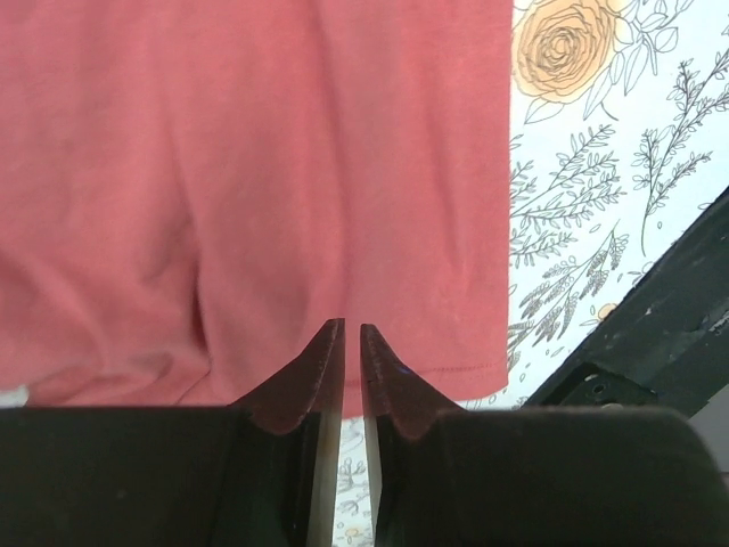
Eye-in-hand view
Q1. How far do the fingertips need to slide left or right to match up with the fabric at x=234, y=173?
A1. Left 4.4cm.

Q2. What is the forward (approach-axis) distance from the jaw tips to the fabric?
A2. 5.3cm.

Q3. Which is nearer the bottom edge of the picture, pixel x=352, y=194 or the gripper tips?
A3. The gripper tips.

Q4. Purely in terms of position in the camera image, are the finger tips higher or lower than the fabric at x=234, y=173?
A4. Lower.

